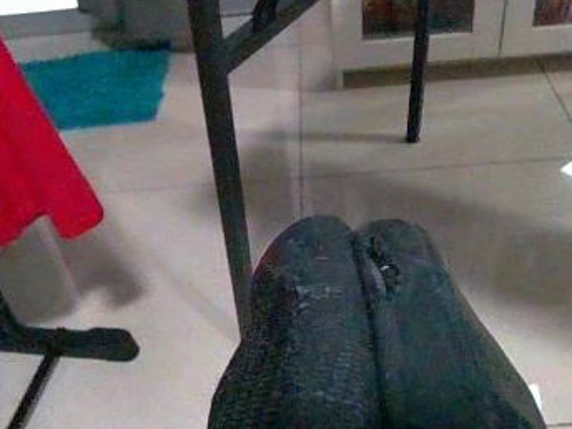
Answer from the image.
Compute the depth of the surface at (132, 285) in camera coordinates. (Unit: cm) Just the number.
110.9
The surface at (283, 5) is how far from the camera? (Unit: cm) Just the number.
74.2
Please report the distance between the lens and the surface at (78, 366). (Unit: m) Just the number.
1.001
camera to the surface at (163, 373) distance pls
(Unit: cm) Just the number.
97.6
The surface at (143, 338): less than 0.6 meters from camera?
No
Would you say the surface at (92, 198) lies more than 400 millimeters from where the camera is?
Yes
